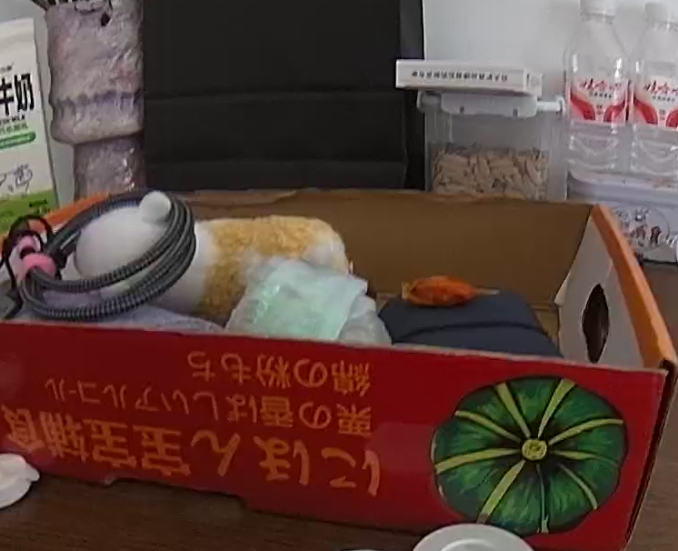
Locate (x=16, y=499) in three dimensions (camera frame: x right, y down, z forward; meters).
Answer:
(-0.129, 0.083, 0.236)

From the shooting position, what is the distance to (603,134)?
22.79 inches

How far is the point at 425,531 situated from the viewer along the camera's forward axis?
8.28 inches

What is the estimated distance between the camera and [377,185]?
0.588 m

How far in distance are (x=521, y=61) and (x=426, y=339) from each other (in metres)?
0.464

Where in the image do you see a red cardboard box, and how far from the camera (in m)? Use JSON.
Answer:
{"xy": [224, 419], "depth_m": 0.214}

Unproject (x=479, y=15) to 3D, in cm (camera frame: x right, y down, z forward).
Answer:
(13.4, -26.2, 62.8)

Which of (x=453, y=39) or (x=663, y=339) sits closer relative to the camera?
(x=663, y=339)

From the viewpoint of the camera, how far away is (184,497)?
0.235m

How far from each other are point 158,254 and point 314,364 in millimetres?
124

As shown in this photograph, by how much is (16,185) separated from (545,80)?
1.743 feet

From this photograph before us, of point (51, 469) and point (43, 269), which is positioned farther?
point (43, 269)

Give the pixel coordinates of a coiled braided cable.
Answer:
(108, 283)

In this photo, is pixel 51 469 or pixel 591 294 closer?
pixel 51 469

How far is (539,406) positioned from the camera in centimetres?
18.4

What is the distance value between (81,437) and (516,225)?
10.69 inches

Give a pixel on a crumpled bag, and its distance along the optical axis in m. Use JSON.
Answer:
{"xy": [305, 301], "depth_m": 0.236}

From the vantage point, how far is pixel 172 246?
295mm

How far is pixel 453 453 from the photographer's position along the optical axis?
0.197 metres

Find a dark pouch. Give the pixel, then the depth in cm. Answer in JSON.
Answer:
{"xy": [470, 321], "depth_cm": 26.9}

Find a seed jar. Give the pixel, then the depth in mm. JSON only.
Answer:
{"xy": [487, 156], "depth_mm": 552}

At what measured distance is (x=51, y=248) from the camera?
0.318 m
